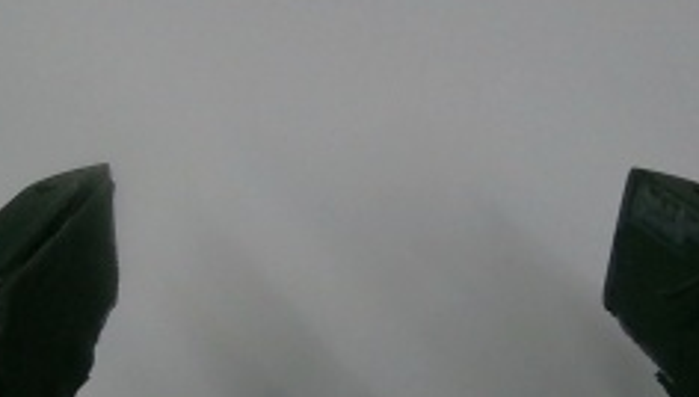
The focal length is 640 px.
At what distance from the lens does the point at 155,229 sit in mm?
188

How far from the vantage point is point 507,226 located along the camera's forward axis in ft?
0.603

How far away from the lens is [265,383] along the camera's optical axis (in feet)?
0.524

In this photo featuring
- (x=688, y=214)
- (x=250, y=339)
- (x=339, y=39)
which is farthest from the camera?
(x=339, y=39)

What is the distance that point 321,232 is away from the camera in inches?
7.29

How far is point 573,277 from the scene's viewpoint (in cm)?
17.4

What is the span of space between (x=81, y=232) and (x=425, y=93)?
0.153m

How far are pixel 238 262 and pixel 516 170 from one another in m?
0.086

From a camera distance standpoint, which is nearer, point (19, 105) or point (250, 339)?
point (250, 339)

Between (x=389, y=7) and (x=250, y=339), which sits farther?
(x=389, y=7)

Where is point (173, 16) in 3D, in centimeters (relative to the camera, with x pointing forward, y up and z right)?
(24.7, 7.2, -7.0)

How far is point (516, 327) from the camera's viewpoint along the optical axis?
6.56 inches

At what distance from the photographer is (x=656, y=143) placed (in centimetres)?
19.9

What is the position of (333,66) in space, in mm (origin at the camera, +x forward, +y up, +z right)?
(226, 47, -6)

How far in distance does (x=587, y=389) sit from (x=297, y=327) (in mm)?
71

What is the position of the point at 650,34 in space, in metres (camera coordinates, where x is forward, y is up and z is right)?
(0.228, 0.057, 0.103)

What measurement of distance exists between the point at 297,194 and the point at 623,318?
0.369 ft

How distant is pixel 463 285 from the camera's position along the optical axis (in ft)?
0.570

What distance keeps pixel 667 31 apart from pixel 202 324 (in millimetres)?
184

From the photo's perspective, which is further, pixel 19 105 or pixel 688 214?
pixel 19 105

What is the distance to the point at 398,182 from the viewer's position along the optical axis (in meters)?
0.195

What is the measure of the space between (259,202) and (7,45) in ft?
0.441

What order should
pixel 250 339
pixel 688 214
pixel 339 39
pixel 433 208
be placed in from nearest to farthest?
1. pixel 688 214
2. pixel 250 339
3. pixel 433 208
4. pixel 339 39
